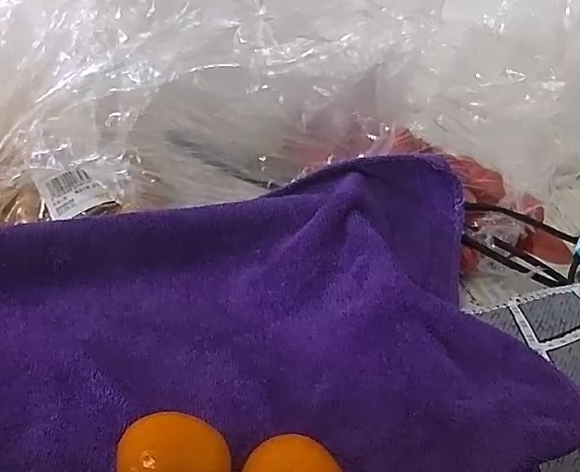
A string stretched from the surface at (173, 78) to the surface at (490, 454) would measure 207 mm.
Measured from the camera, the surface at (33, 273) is 229 mm away.
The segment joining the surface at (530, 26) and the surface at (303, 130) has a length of 205 mm.
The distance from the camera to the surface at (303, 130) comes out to 268 mm.
